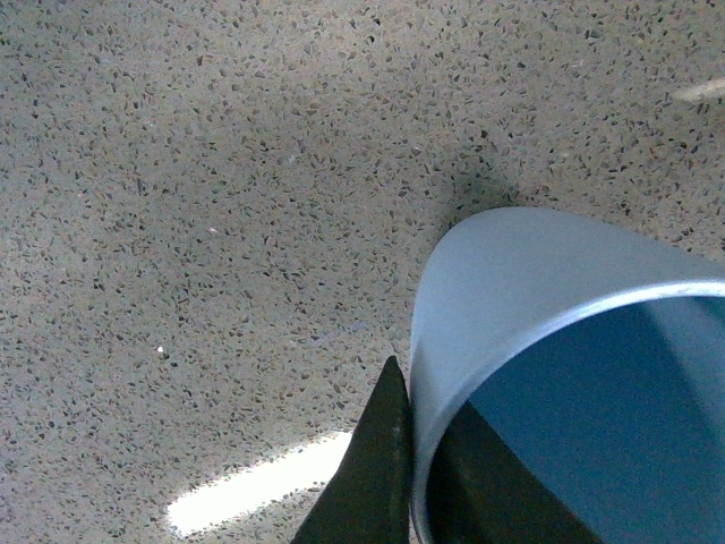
The estimated depth of the point at (526, 209) from the camera is 0.161 metres.
As far as I can tell, the point at (301, 197) is 0.175 metres from the camera.
Measured from the camera, the farther of the point at (428, 88) and the point at (476, 483) is the point at (428, 88).
The point at (476, 483) and the point at (301, 197) sit about 0.133 metres from each other.
The depth of the point at (229, 37) is 0.166 metres.
